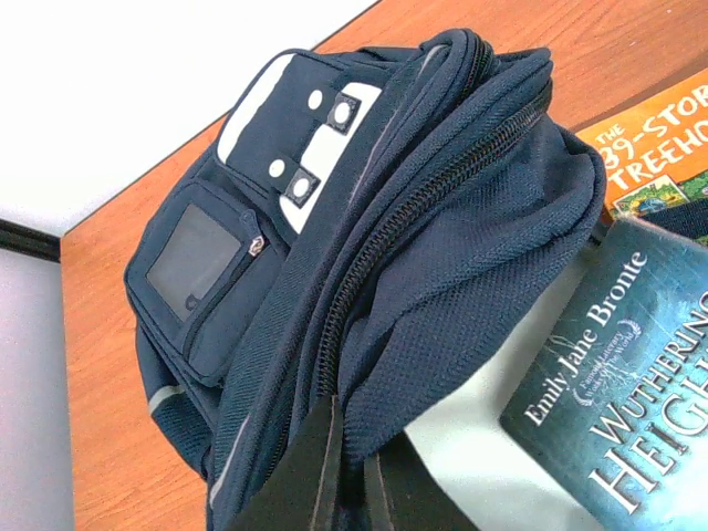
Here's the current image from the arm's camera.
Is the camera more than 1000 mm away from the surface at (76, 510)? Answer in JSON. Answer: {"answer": false}
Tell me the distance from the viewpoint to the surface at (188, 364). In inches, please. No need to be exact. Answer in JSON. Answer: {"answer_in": 12}
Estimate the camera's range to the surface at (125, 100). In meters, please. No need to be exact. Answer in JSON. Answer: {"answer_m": 0.51}
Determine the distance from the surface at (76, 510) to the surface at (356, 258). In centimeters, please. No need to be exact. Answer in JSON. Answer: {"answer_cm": 55}
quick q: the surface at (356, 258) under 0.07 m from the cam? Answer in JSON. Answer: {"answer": false}
